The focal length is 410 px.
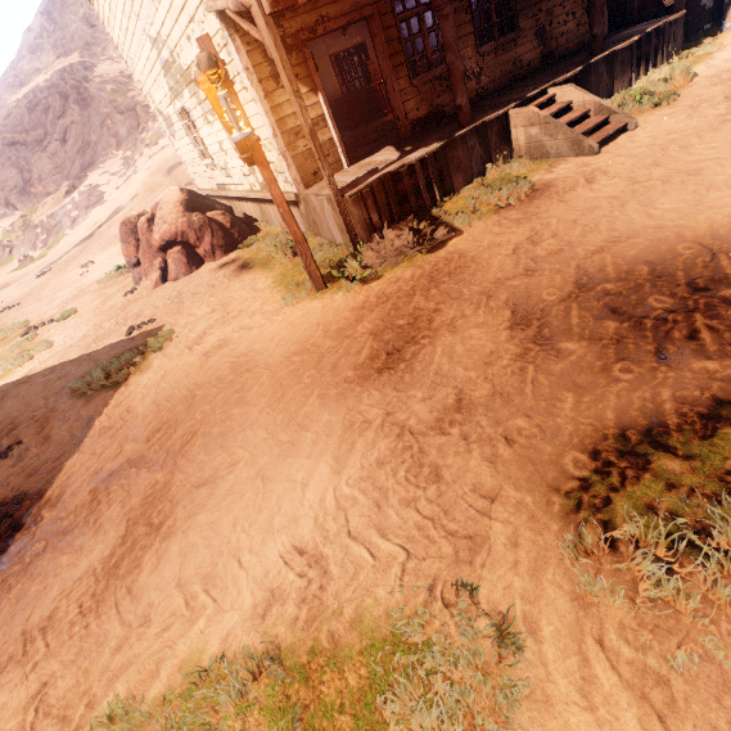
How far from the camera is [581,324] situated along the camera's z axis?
150 inches

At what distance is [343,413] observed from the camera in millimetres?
4020

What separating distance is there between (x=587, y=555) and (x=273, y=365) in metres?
4.04

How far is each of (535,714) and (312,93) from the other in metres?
9.17

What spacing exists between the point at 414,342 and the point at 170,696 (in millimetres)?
3490

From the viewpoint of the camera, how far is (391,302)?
5.50m

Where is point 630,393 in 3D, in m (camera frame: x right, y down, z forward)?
(1.98, 0.21, 3.00)

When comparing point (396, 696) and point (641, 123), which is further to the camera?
point (641, 123)

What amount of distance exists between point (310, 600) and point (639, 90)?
10600mm

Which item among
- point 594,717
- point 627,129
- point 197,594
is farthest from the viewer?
point 627,129

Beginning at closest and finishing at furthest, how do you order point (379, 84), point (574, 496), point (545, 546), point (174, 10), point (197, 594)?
point (545, 546) → point (574, 496) → point (197, 594) → point (174, 10) → point (379, 84)

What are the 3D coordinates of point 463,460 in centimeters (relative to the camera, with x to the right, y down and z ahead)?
(74, 72, 309)

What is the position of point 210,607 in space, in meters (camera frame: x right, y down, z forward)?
(-1.07, 1.67, 2.87)

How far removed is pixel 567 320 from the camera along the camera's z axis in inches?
154

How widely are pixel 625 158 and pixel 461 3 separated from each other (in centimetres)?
534

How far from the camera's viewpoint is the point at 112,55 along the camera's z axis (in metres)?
37.7

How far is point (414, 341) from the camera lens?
458 cm

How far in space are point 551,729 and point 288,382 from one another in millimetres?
3805

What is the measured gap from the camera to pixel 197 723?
2.34 m

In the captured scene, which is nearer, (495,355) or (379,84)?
(495,355)

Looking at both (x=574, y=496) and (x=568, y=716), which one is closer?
(x=568, y=716)

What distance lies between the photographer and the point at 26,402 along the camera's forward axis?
748 centimetres

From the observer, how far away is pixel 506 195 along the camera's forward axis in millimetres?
6756
